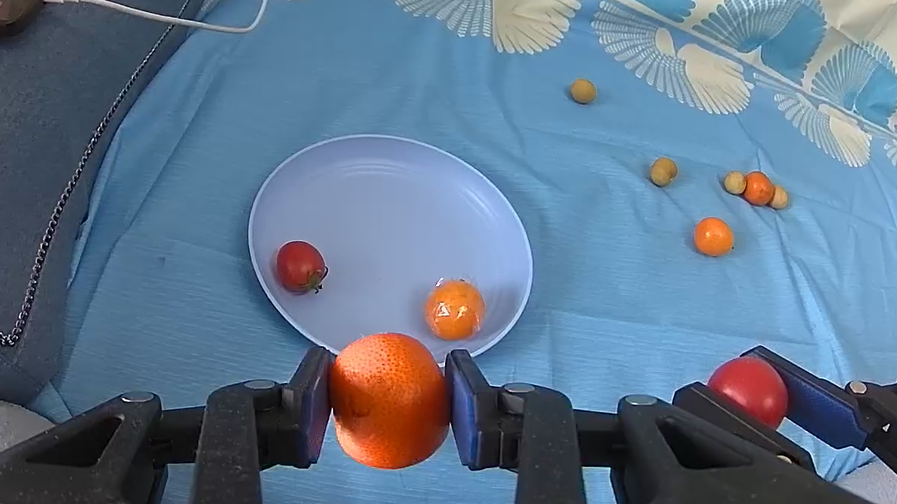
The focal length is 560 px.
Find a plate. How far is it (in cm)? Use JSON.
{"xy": [331, 182], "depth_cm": 41.3}
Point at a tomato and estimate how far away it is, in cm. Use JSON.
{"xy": [749, 386], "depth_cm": 14.4}
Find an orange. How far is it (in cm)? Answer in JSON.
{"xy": [389, 396], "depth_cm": 12.8}
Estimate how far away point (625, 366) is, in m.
0.37
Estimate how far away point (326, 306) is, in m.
0.35
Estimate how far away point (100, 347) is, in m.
0.31
